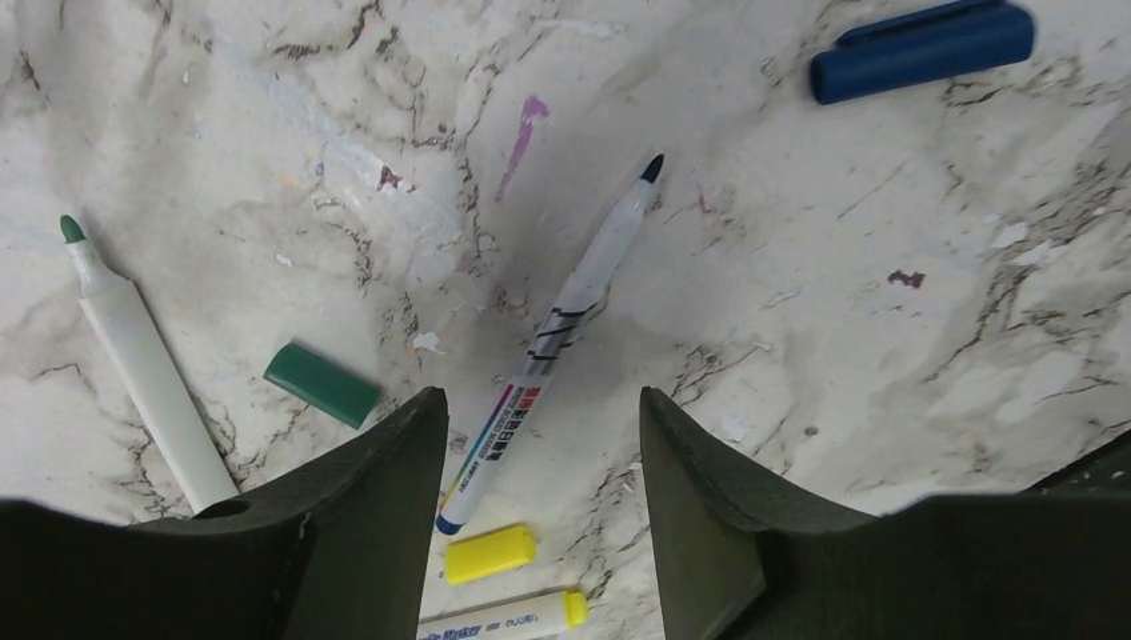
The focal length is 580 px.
Would the green cap at (312, 379) be too wide to fit between fingers spread 30 mm apart? Answer yes or no. -> no
is the dark blue pen cap at (967, 36) left or right of the green cap at (312, 379) in this picture? -> right
